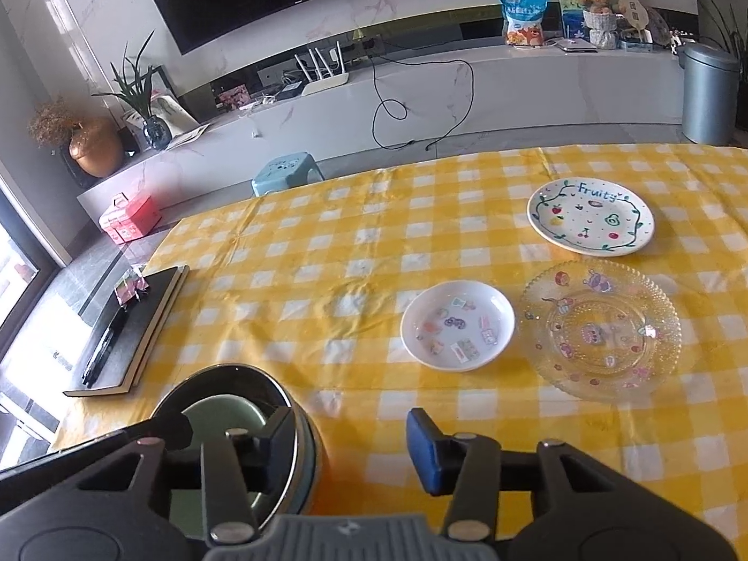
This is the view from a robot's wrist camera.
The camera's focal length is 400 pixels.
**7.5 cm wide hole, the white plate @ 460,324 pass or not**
no

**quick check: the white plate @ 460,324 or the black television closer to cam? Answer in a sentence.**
Looking at the white plate @ 460,324 and the black television, what sits nearer the lens is the white plate.

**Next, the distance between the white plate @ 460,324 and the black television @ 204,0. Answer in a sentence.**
The Euclidean distance from the white plate @ 460,324 to the black television @ 204,0 measures 169.8 cm.

